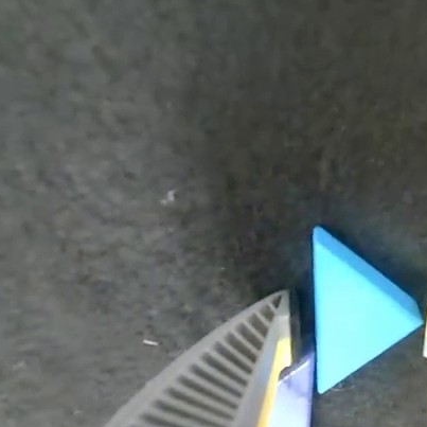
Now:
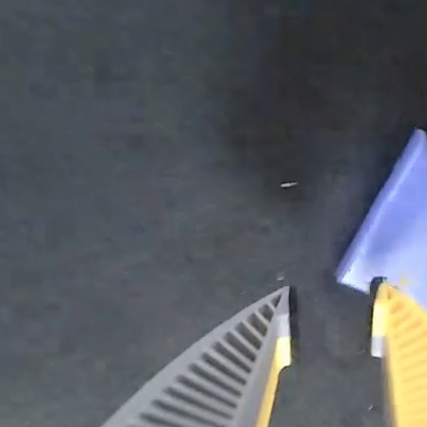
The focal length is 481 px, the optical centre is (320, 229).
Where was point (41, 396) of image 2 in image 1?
out of view
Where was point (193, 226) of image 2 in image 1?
[10, 363]
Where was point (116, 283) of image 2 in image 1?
out of view
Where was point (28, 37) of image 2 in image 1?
out of view
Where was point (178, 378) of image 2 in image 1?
on the gripper
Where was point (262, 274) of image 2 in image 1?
[89, 420]
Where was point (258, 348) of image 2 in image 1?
on the gripper
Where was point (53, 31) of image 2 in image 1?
out of view
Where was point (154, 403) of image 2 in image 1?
on the gripper
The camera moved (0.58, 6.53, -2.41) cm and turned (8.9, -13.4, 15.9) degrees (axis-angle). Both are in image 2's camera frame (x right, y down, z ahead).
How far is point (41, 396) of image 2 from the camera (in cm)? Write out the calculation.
Match in image 1: out of view, so can't triangulate
Estimated depth ≈ 16.7 cm
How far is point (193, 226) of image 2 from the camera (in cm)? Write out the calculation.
Match in image 1: (10, 363)
Lens distortion: small
Corrected for the turn = (10, 363) rotated by (-8.9, 13.4, -15.9) degrees = (189, 492)
Disparity in y = 492 - 226 = 266 px
Pixels from centre = 492 - 229 = 263 px
Depth = (focal length × move down - pixels from centre × move ahead) / disparity = (481 × 6.53 - 263 × (-2.41)) / 266 = (3140.93 - (-633.83)) / 266 = 3774.76 / 266 = 14.2 cm
